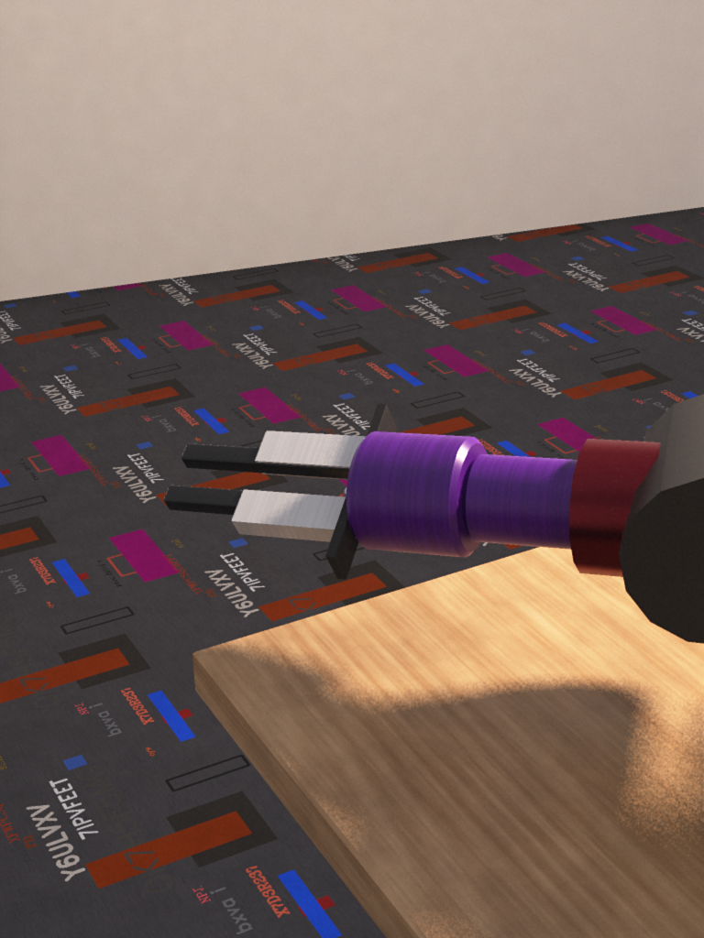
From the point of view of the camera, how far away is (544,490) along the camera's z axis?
2.663 ft

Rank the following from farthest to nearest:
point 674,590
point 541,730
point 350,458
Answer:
point 350,458 > point 541,730 > point 674,590

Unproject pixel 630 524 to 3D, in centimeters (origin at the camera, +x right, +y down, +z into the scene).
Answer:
(13.5, 2.7, 75.7)

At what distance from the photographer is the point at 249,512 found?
882 millimetres

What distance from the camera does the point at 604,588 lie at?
0.954 meters

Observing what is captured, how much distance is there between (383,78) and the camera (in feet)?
11.201

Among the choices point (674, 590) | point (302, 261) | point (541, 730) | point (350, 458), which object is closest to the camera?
point (674, 590)

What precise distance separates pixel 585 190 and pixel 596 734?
3004 millimetres

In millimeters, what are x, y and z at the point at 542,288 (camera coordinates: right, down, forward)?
(407, -388, 3338)

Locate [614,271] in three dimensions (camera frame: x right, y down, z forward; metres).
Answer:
(0.576, -0.433, 3.417)

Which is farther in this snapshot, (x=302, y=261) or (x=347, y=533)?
(x=302, y=261)

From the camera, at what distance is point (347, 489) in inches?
33.34

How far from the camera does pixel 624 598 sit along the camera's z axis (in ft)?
3.092

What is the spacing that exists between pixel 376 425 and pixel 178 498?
0.405 feet

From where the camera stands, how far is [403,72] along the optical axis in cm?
342.3

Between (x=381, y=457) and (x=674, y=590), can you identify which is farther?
(x=381, y=457)

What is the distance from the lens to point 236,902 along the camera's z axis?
1684 millimetres

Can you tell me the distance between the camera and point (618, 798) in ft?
2.546

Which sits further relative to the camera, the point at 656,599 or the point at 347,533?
the point at 347,533

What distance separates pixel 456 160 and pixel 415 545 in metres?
2.815

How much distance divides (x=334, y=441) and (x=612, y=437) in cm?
184.2

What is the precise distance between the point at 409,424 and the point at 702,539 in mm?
2002

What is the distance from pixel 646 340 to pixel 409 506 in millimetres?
2314
